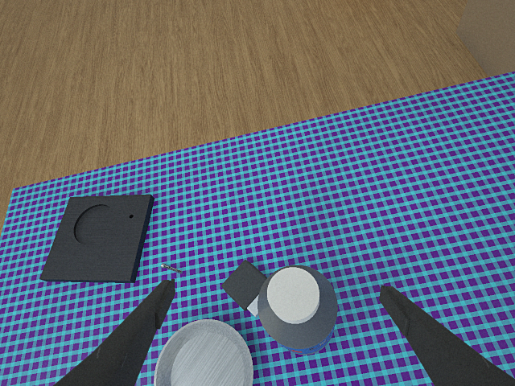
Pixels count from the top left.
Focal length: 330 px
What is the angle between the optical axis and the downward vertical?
31°
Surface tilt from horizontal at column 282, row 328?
58°
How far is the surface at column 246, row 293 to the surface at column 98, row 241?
17.1cm
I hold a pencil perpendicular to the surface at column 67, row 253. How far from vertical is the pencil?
0°
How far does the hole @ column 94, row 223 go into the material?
0.3cm
